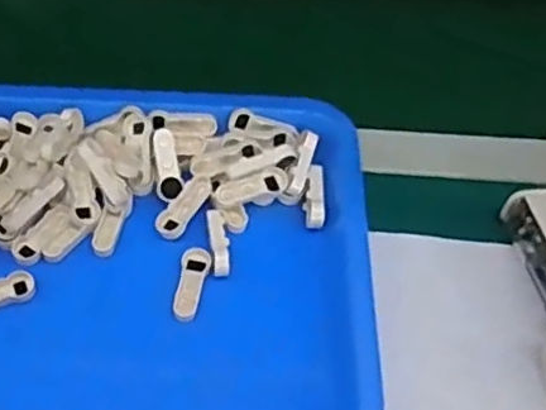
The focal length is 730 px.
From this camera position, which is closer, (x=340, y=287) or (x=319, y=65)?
(x=340, y=287)

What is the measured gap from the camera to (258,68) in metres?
0.756

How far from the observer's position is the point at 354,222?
0.485 metres

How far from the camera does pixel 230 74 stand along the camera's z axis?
0.751 metres

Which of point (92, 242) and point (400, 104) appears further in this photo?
point (400, 104)

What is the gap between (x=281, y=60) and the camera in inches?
29.98

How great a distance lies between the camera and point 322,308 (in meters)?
0.457

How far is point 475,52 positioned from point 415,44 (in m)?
0.058

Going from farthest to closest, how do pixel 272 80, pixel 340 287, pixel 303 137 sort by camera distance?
pixel 272 80
pixel 303 137
pixel 340 287

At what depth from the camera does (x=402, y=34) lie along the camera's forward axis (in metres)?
0.782

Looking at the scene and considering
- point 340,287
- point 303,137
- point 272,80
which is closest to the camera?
point 340,287

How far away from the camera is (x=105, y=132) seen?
1.690ft

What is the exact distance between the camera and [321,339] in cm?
44.5

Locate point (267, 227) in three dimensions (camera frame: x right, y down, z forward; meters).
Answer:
(-0.005, 0.016, 0.507)

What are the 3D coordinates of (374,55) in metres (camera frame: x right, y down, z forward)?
(0.098, -0.148, 0.777)

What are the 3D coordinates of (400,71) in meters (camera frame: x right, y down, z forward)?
(0.123, -0.132, 0.778)

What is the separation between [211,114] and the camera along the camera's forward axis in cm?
52.9

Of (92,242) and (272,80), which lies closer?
(92,242)

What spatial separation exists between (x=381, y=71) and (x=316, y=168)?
0.950ft

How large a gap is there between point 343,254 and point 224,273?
7.6 centimetres

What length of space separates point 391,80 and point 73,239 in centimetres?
41.7

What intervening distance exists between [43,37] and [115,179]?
0.287m

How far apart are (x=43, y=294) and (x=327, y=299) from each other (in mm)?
183
